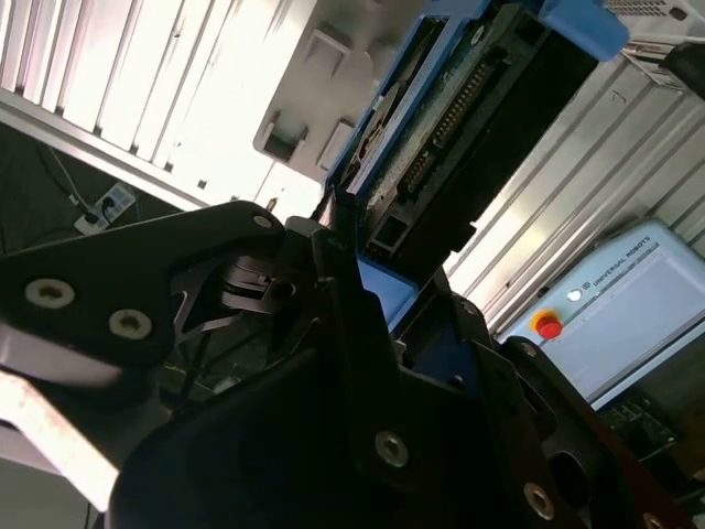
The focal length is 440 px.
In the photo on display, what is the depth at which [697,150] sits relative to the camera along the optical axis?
1.607 feet

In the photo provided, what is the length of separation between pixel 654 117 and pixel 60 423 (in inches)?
22.86

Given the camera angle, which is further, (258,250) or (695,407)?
(695,407)

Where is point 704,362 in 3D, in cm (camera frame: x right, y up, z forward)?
(142.0, -40.5, 173.2)

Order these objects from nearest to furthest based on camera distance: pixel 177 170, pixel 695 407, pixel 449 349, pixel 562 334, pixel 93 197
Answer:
1. pixel 449 349
2. pixel 177 170
3. pixel 562 334
4. pixel 93 197
5. pixel 695 407

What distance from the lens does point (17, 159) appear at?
4.282 ft

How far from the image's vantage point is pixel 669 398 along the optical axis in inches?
72.44

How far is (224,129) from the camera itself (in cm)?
46.9

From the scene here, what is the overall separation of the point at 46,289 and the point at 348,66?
413 millimetres

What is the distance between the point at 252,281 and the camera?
0.11m

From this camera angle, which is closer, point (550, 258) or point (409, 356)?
point (409, 356)

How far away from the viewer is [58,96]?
1.469ft

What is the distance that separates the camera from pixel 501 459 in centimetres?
7.6

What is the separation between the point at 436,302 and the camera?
0.13 metres

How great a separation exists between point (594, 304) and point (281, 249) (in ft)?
1.80

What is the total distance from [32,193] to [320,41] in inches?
53.40

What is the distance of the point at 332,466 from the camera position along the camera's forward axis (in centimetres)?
6.7

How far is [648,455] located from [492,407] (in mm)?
2411

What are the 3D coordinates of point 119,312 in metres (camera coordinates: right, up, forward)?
(-0.038, -0.008, 0.071)

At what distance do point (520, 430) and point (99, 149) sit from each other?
0.52m

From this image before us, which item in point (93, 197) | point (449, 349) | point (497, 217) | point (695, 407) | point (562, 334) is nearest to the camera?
point (449, 349)

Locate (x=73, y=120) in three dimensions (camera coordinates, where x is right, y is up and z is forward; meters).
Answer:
(-0.296, 0.150, 0.459)

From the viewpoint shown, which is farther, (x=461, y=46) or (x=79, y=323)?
(x=461, y=46)
